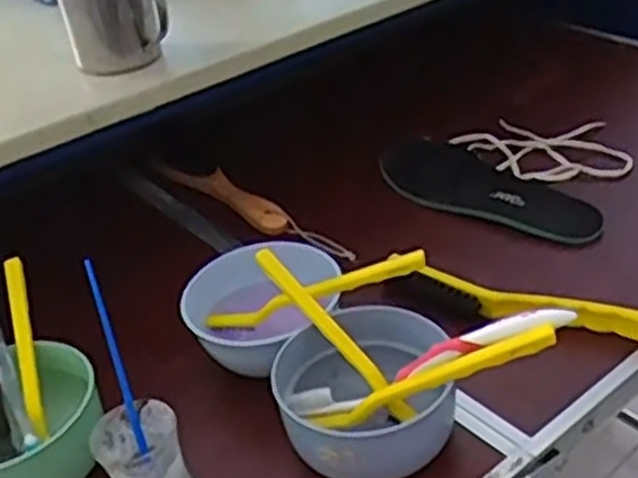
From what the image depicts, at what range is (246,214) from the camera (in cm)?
74.3

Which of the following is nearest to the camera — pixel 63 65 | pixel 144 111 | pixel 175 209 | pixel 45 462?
pixel 45 462

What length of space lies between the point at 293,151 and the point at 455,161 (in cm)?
15.3

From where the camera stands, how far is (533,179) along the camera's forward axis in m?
0.746

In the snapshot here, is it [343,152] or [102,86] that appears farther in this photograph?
[343,152]

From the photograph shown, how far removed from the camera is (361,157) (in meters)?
0.790

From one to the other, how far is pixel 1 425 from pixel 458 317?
12.66 inches

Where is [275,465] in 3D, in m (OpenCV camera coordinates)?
(-0.027, 0.142, 0.527)

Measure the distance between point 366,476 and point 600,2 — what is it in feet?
2.374

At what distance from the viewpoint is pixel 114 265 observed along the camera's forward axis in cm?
85.1

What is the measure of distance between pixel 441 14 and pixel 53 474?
1.778 ft

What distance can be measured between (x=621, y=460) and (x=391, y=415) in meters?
0.844

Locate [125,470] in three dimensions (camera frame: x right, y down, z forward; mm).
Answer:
(-106, 127, 461)

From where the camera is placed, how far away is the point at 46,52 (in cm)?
74.1

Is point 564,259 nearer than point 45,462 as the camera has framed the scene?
No

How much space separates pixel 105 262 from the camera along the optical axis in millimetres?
853

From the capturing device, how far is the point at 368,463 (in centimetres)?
47.5

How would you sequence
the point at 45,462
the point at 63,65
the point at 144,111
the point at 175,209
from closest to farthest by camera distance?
the point at 45,462 → the point at 144,111 → the point at 63,65 → the point at 175,209

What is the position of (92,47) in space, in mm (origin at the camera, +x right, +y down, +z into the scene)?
(-182, -154, 670)

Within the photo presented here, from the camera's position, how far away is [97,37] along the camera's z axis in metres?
0.668

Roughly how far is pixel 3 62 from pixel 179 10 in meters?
0.169

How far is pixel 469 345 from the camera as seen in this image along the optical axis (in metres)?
0.482

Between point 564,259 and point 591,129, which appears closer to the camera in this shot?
point 564,259
